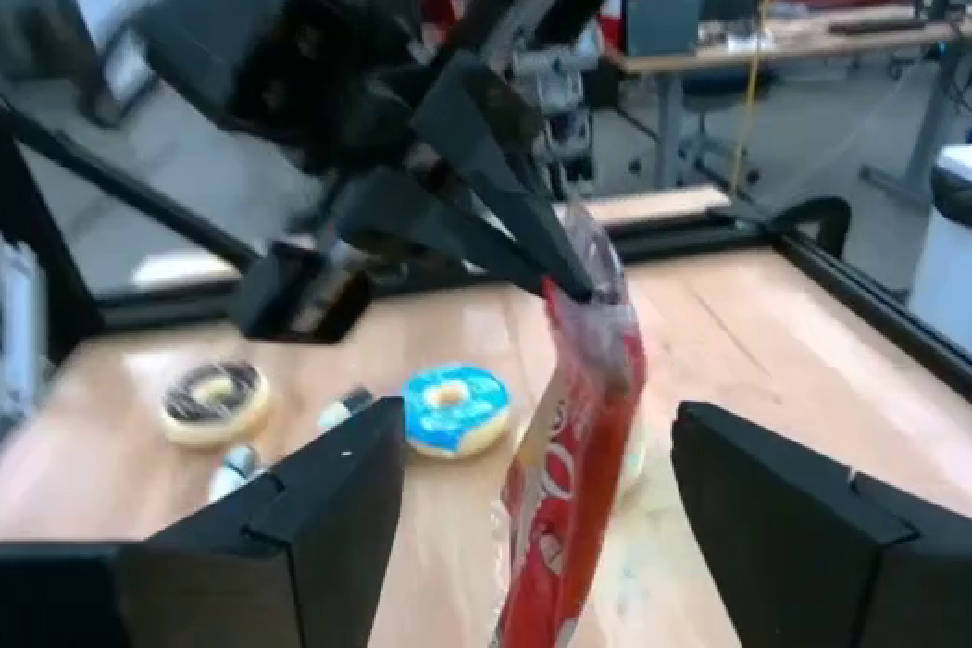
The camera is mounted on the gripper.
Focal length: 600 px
How much further along its pointing direction must the tool tip go to reach the level of the red food packet at pixel [563, 469]? (Unit: centimetres)
3.5 centimetres.
Please report the distance between the fingertips and the donut at pixel [458, 397]. (Unit: centimetres)
32.7 centimetres.
Is the robot's tool lined up with the red food packet at pixel [563, 469], allowing 2 centimetres of error? Return a boolean.
False
